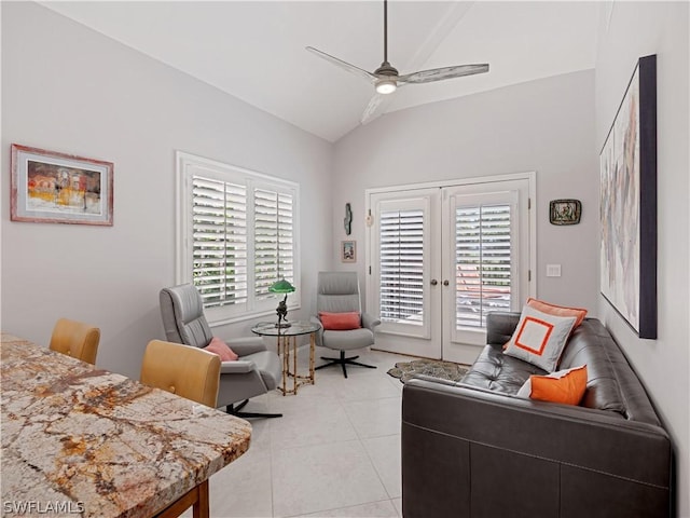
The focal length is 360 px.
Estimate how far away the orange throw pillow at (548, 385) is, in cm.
148.5
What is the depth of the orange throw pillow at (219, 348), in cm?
293.0
